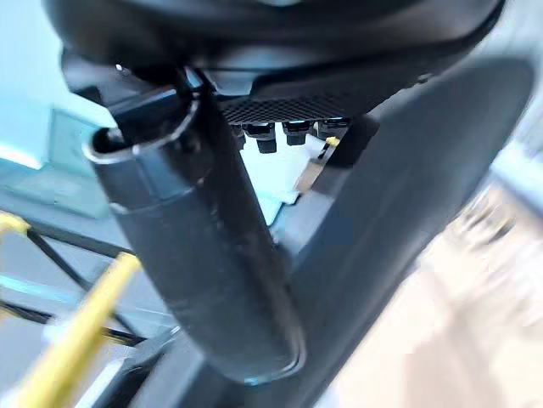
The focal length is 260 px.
[request] camera to pixel (397, 214) distance pls
[reply] 125 millimeters
[request] camera to pixel (348, 32) distance pls
[reply] 43 millimeters
[request] camera to pixel (285, 325) distance pls
[reply] 78 millimeters
[request] camera to pixel (533, 327) distance pls
[reply] 281 millimeters
[request] camera to pixel (250, 388) distance pls
[reply] 117 millimeters
